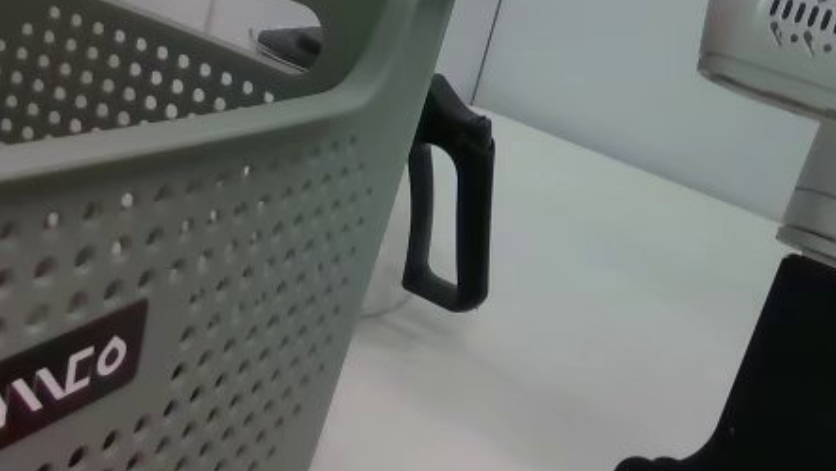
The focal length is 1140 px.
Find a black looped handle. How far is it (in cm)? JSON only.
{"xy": [449, 127], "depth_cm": 50.6}
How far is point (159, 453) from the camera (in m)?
0.285
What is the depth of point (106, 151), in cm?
22.2
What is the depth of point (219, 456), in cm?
31.7
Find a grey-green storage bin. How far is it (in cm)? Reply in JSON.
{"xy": [191, 194], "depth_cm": 25.9}
